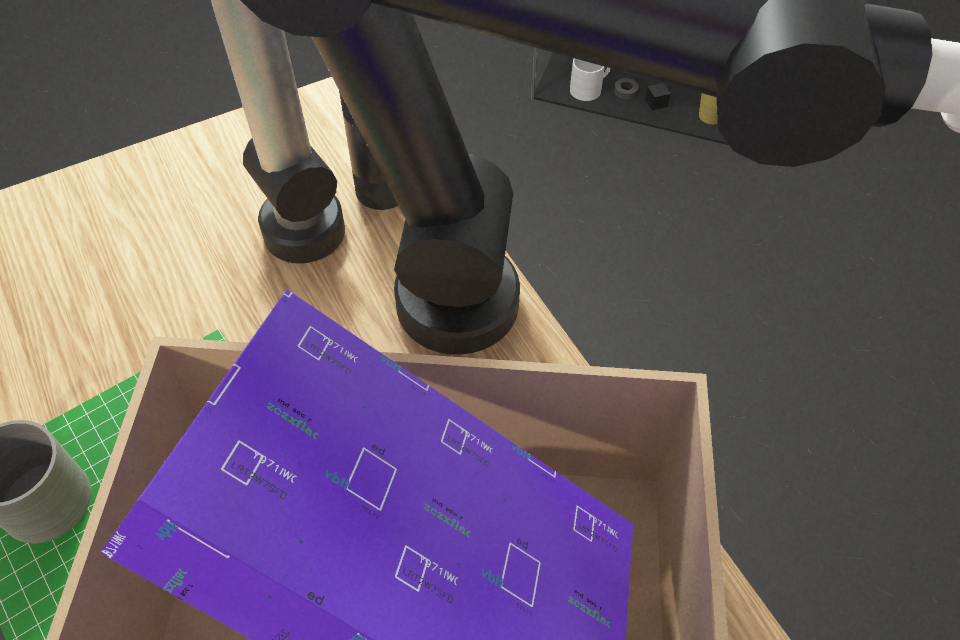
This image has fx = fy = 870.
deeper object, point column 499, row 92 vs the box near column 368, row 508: Point column 499, row 92
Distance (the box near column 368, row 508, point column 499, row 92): 192.6 cm
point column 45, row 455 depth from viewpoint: 74.3 cm
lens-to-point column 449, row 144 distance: 66.5 cm
